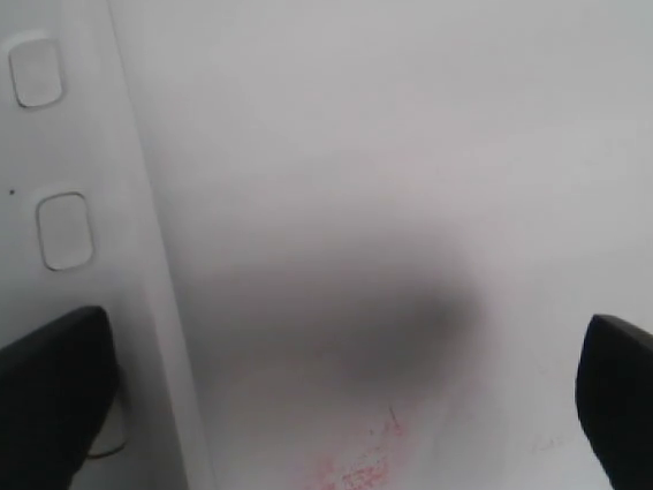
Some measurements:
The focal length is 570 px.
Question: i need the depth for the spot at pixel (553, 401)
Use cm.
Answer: 14.3

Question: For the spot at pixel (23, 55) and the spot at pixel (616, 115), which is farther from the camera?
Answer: spot at pixel (616, 115)

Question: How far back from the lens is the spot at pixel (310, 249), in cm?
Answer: 14.9

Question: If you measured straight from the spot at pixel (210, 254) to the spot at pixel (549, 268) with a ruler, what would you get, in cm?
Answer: 8.8

